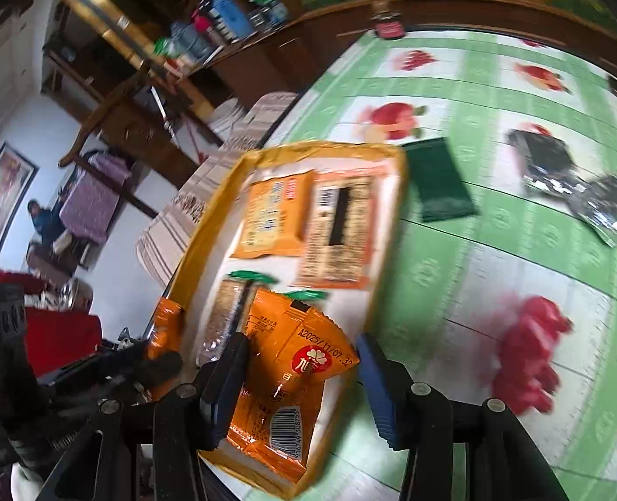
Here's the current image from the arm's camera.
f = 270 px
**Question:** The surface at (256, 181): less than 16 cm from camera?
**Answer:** No.

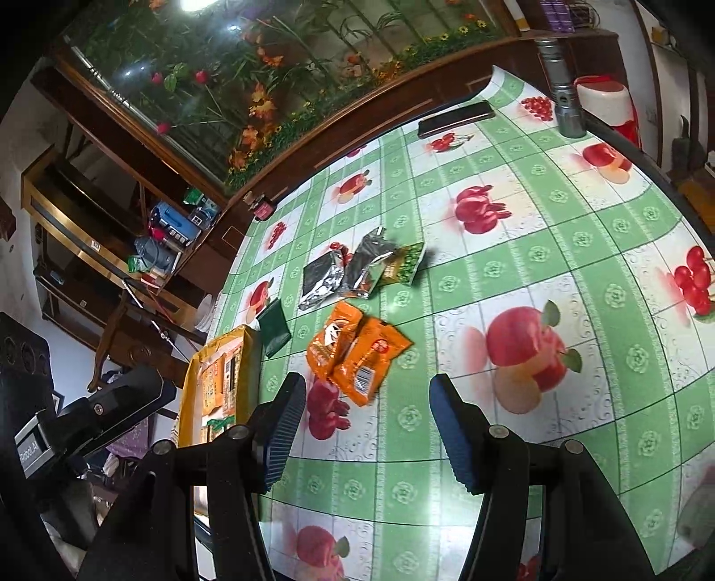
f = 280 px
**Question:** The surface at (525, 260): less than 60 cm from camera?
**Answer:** Yes.

